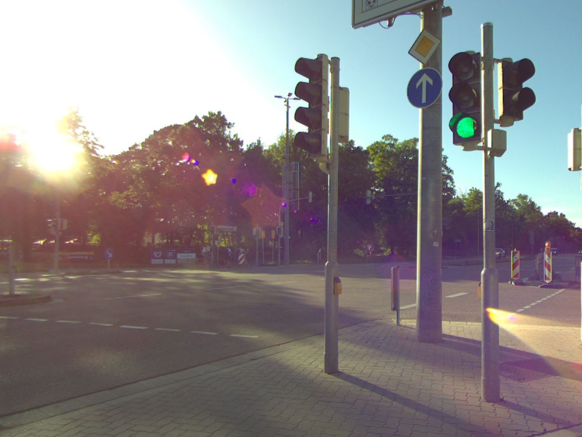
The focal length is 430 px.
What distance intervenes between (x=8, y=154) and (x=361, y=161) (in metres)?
41.9

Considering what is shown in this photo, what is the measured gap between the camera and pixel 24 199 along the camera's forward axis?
50.5 meters

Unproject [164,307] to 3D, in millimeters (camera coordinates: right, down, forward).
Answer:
(-2663, 1825, 9525)

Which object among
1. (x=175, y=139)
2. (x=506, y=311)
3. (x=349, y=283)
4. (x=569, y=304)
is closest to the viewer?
(x=506, y=311)

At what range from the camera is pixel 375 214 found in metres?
73.3

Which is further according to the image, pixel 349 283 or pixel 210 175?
pixel 210 175

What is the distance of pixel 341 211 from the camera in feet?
207

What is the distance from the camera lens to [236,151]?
59.6 m

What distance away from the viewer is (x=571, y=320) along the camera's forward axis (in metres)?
7.43

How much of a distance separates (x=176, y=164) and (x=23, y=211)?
1641cm

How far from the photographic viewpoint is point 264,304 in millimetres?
9888

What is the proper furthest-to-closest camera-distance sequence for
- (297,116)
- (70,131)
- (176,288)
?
(70,131) → (176,288) → (297,116)

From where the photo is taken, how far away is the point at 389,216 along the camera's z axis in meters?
69.7

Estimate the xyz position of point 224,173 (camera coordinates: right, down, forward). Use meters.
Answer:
(-7.85, -5.15, 53.54)

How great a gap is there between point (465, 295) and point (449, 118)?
863 centimetres

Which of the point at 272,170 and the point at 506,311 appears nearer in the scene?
the point at 506,311

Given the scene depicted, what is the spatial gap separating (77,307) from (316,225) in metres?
46.3

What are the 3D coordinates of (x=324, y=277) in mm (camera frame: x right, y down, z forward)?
(372, 627, 4752)

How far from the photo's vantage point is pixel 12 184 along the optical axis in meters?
43.6

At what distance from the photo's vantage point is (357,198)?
7186 cm

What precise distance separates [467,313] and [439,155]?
3.73 meters

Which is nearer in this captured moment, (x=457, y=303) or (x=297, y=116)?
(x=297, y=116)

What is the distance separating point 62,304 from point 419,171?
8.20m
